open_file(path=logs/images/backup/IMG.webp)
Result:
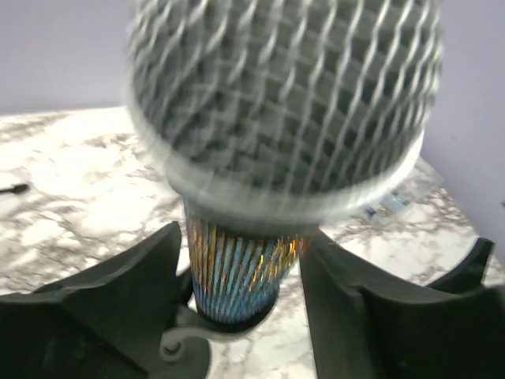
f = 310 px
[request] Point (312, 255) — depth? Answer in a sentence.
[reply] Point (312, 255) lies at roughly 115 millimetres from the camera.
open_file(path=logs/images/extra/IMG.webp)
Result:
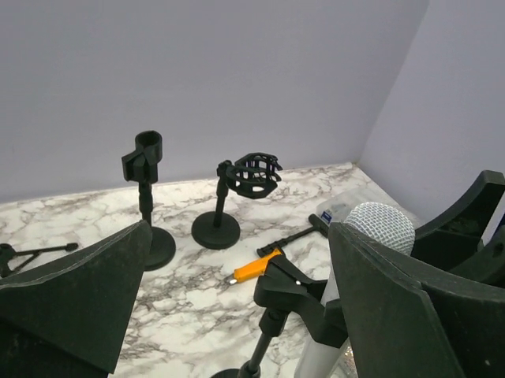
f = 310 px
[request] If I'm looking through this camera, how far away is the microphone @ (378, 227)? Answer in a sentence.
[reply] The microphone @ (378, 227) has a depth from the camera of 183 millimetres.
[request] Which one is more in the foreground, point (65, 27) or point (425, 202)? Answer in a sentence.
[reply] Of point (65, 27) and point (425, 202), nearest the camera position is point (65, 27).
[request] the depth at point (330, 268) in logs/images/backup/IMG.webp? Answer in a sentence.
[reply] Point (330, 268) in logs/images/backup/IMG.webp appears at a camera distance of 92 millimetres.
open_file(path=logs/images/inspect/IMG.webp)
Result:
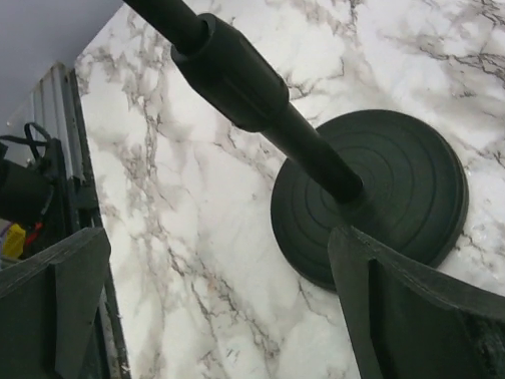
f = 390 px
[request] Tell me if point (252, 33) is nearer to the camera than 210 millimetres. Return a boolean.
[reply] False
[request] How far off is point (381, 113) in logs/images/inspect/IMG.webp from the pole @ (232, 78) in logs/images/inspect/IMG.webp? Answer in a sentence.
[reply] The actual distance between the pole @ (232, 78) in logs/images/inspect/IMG.webp and point (381, 113) in logs/images/inspect/IMG.webp is close to 135 millimetres.
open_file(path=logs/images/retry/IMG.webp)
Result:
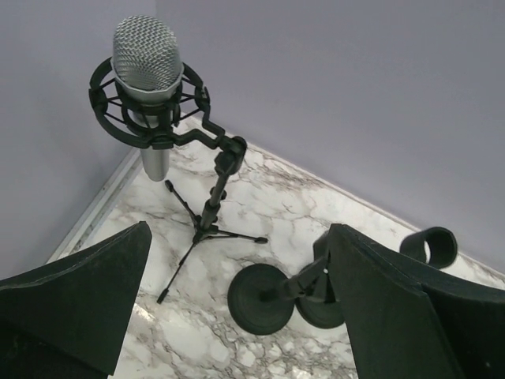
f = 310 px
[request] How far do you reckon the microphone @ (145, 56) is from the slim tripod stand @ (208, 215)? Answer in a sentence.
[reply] The distance from the microphone @ (145, 56) to the slim tripod stand @ (208, 215) is 220 millimetres.
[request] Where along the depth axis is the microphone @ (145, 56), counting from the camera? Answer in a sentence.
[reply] Seen from the camera, the microphone @ (145, 56) lies at a depth of 199 millimetres.
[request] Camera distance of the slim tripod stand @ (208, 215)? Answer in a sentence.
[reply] In this image, the depth of the slim tripod stand @ (208, 215) is roughly 385 millimetres.
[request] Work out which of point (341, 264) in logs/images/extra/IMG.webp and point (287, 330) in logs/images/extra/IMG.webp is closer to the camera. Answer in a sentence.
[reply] Point (341, 264) in logs/images/extra/IMG.webp and point (287, 330) in logs/images/extra/IMG.webp differ in depth, and the closer of them is point (341, 264) in logs/images/extra/IMG.webp.
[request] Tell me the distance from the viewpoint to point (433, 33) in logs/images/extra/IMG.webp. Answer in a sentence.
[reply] Point (433, 33) in logs/images/extra/IMG.webp has a depth from the camera of 806 millimetres.
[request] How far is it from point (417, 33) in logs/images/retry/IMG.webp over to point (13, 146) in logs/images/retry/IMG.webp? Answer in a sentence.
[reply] Taking depth into account, point (417, 33) in logs/images/retry/IMG.webp and point (13, 146) in logs/images/retry/IMG.webp are 442 millimetres apart.
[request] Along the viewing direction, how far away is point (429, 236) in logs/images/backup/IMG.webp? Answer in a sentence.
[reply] From the lens, point (429, 236) in logs/images/backup/IMG.webp is about 656 millimetres away.
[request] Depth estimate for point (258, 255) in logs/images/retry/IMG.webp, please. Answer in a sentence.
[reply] Seen from the camera, point (258, 255) in logs/images/retry/IMG.webp lies at a depth of 528 millimetres.
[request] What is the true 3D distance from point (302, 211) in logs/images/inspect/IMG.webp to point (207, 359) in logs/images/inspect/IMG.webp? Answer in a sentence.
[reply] Between point (302, 211) in logs/images/inspect/IMG.webp and point (207, 359) in logs/images/inspect/IMG.webp, the distance is 114 millimetres.
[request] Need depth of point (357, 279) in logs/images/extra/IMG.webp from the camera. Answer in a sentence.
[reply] From where the picture was taken, point (357, 279) in logs/images/extra/IMG.webp is about 111 millimetres away.
